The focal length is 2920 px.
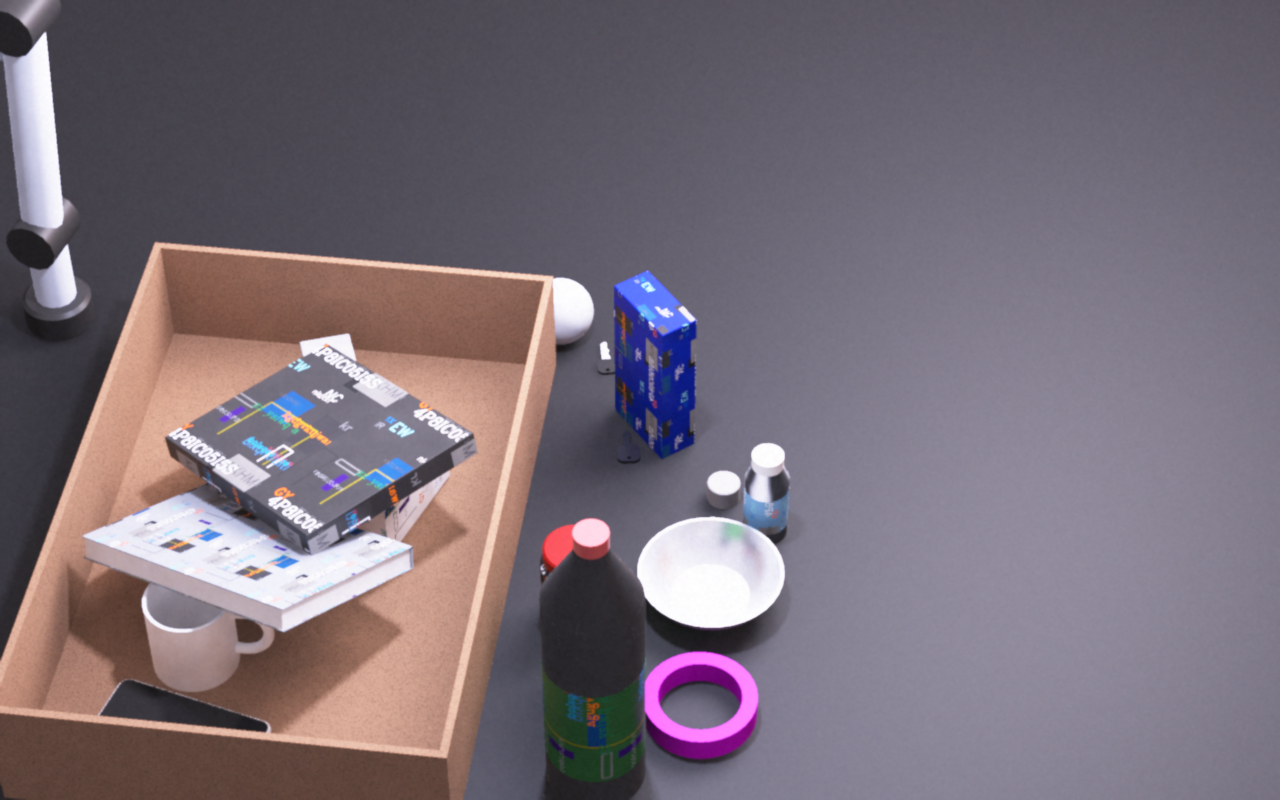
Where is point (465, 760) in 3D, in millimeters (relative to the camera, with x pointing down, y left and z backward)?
(315, 153, -2551)

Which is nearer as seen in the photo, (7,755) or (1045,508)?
(7,755)

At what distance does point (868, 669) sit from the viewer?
2662 mm

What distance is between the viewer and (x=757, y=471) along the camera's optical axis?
2.711m

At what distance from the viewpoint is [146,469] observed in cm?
283.8

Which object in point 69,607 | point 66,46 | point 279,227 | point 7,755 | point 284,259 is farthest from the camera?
point 66,46

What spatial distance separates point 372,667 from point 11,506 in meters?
0.415

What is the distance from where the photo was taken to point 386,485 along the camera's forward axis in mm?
2636

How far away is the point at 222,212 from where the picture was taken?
3.110 m

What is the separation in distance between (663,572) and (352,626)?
29.4 centimetres

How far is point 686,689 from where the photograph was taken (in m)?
2.645

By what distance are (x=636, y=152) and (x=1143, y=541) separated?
74.9 cm

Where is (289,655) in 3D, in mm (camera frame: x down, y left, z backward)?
(234, 321, -2671)

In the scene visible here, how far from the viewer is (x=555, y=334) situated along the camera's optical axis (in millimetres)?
2928

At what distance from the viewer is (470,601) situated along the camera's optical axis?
8.913 ft

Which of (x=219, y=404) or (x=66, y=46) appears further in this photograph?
(x=66, y=46)

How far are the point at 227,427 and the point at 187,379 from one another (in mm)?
196

